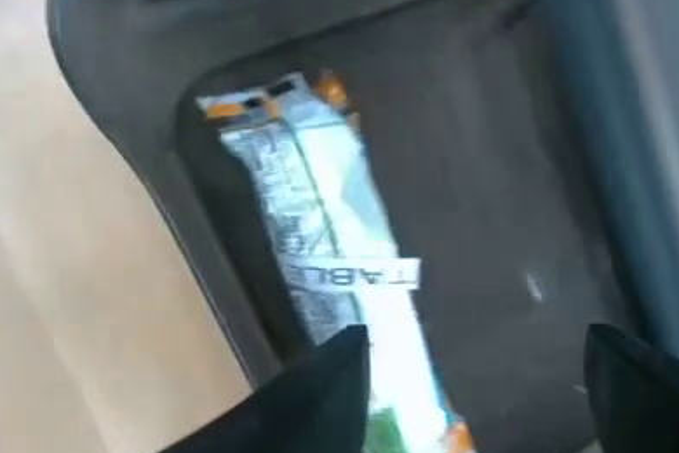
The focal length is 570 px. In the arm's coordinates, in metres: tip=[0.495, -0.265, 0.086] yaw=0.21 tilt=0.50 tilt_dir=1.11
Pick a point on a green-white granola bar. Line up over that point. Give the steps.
Green-white granola bar: at (394, 349)
Going straight down, the gripper lands at: (403, 320)
Error right in the image ≈ -0.003 m
Error up in the image ≈ -0.008 m
Image right, in the arm's axes = (cos(yaw), sin(yaw)) = (cos(0.21), sin(0.21)) = (0.978, 0.208)
Image up, in the arm's axes = (-sin(yaw), cos(yaw)) = (-0.208, 0.978)
Move = error right * image right + error up * image up = -0.003 * (0.978, 0.208) + (-0.008) * (-0.208, 0.978) = (-0.001, -0.008) m
Target = tip + move = (0.495, -0.265) + (-0.001, -0.008) = (0.494, -0.273) m
Distance to move = sqrt((-0.001)^2 + (-0.008)^2) = 0.008 m
Lined up to begin with (within 0.02 m)? 0.008 < 0.02, so yes
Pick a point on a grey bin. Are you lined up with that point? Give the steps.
Grey bin: at (557, 196)
Going straight down, the gripper lands at: (403, 320)
Error right in the image ≈ 0.069 m
Error up in the image ≈ 0.041 m
Image right, in the arm's axes = (cos(yaw), sin(yaw)) = (cos(0.21), sin(0.21)) = (0.978, 0.208)
Image up, in the arm's axes = (-sin(yaw), cos(yaw)) = (-0.208, 0.978)
Move = error right * image right + error up * image up = 0.069 * (0.978, 0.208) + 0.041 * (-0.208, 0.978) = (0.059, 0.054) m
Target = tip + move = (0.495, -0.265) + (0.059, 0.054) = (0.554, -0.211) m
Distance to move = sqrt(0.059^2 + 0.054^2) = 0.080 m
Lined up (within 0.02 m)? 0.080 >= 0.02, so no
